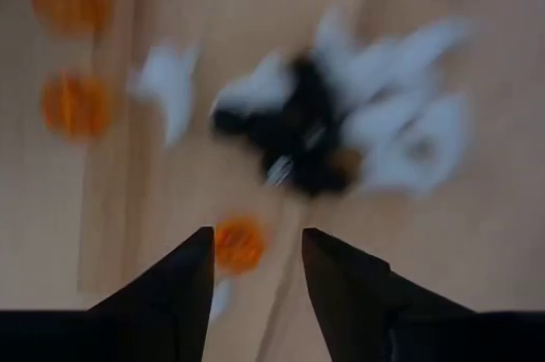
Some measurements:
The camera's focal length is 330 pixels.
### Lateral offset direction of the white ghost located at (x=163, y=83) relative to the TCP: left or right?
left

### Would moving the gripper 2 inches in its pointing direction leave it still before the orange faceted pumpkin located at (x=238, y=236)? Return a boolean.
false

### Depth of the white ghost located at (x=163, y=83) from the viewer? Measure in inches. A rough figure will do.
5

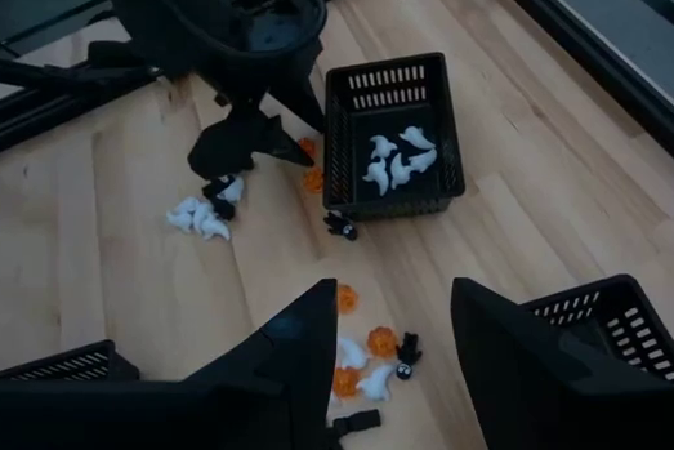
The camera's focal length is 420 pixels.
### Would moving the gripper 10 inches in its pointing direction leave it still before the white ghost located at (x=373, y=383)? Return a boolean.
false

